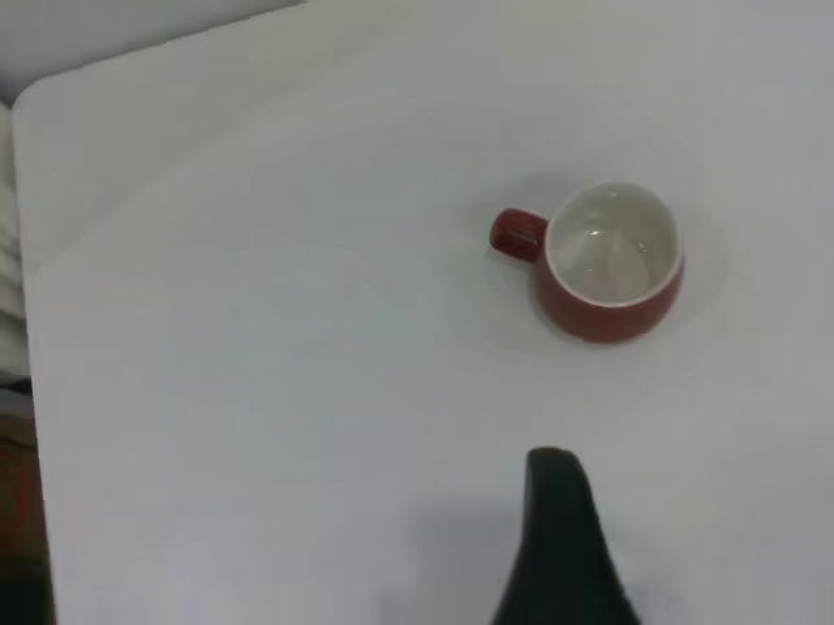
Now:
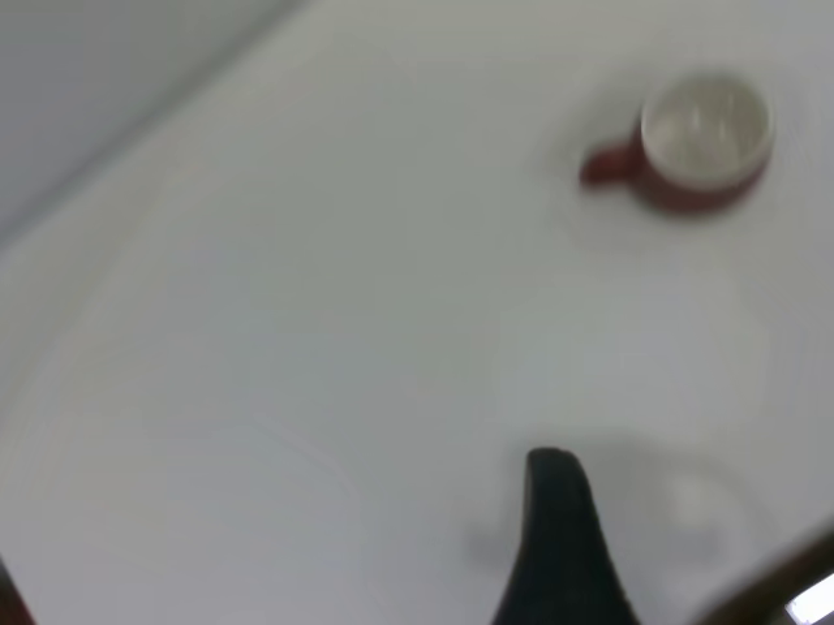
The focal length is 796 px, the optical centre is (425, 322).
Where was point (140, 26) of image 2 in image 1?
out of view
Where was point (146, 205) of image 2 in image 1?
[340, 60]
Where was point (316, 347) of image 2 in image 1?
[455, 268]
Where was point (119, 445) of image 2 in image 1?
[211, 282]
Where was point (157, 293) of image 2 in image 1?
[314, 149]
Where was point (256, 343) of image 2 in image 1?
[394, 239]
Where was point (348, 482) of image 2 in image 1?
[432, 416]
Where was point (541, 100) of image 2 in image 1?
[797, 119]
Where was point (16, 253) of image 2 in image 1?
[188, 53]
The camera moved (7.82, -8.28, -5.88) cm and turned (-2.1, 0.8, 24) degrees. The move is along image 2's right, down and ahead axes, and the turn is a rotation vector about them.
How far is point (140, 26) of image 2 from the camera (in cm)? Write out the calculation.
Same point in image 1: out of view, so can't triangulate
Estimated depth ≈ 62.9 cm
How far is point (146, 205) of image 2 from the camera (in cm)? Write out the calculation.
Same point in image 1: (340, 60)
Lens distortion: small
Without the rotation = (340, 60) rotated by (2.1, -0.8, -24) degrees = (221, 88)
Parallax in y = 88 - 205 = -117 px
Pixels from centre = 88 - 322 = -234 px
Depth = (focal length × move down - pixels from centre × move ahead) / parallax = (796 × (-8.28) - (-234) × (-5.88)) / (-117) = (-6590.88 - 1375.92) / (-117) = -7966.8 / (-117) = 68.1 cm
